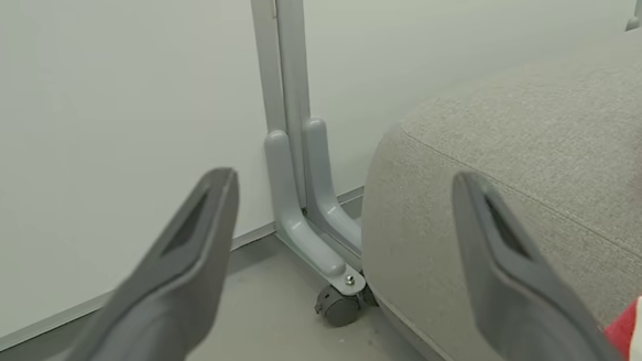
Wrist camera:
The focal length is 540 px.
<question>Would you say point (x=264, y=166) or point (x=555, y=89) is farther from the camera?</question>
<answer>point (x=264, y=166)</answer>
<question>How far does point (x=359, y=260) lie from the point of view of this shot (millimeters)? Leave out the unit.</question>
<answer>829</answer>
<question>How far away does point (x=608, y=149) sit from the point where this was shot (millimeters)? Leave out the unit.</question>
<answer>471</answer>
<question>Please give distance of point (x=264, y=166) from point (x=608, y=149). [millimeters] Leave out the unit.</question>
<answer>499</answer>
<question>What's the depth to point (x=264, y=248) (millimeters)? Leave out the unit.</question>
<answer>947</answer>
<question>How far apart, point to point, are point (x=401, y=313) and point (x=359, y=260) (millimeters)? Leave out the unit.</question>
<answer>201</answer>
